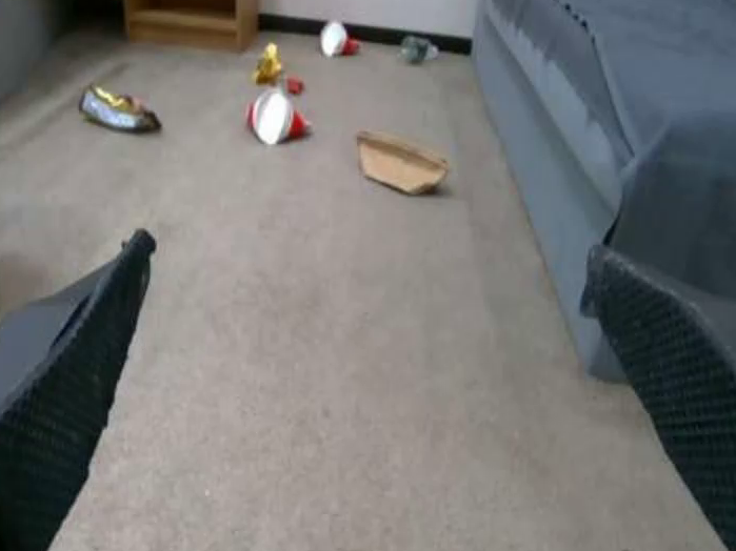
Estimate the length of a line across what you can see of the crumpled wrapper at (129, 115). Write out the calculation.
Physical size ≈ 19.5 cm
Endpoints: (79, 99), (160, 126)
Size in pixels = √((160 - 79)² + (126 - 99)²) = 85 px
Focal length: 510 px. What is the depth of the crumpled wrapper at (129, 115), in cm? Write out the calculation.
Distance = focal length × physical size / size in pixels = 510 × 19.5 / 85 = 117.0 cm
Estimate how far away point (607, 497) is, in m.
0.518
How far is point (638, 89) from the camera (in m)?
0.560
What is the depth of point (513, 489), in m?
0.521
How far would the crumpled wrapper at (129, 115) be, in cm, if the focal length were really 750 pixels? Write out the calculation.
Distance = focal length × physical size / size in pixels = 750 × 19.5 / 85 = 172.1 cm
